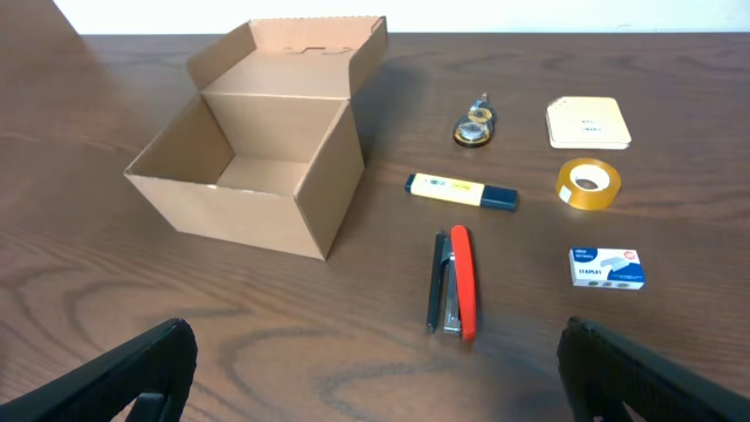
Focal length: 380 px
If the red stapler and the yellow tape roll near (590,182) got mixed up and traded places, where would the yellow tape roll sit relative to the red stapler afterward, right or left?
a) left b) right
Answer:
a
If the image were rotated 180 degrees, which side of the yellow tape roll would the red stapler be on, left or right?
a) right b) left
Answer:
a
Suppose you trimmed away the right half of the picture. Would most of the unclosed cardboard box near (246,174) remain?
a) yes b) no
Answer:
a
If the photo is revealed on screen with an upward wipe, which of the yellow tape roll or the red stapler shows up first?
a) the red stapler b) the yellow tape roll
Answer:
a
